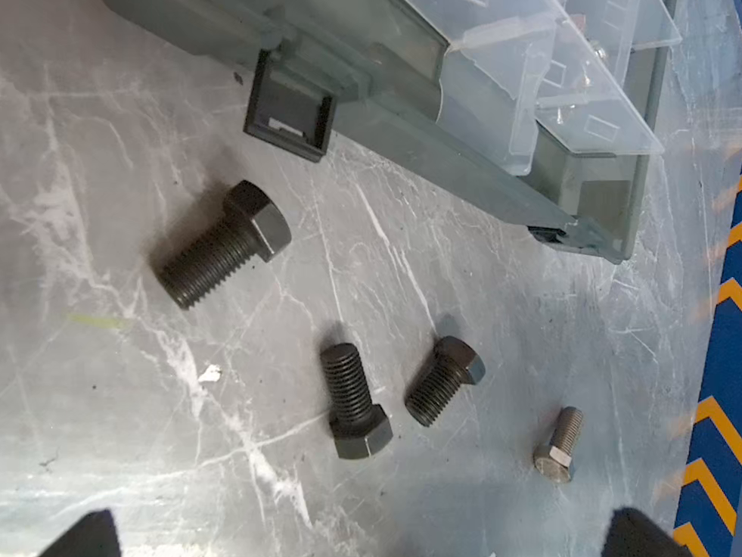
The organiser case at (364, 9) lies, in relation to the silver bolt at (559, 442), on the left side of it in the image.
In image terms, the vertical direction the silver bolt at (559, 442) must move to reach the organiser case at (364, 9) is up.
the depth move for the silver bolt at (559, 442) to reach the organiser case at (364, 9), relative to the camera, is closer
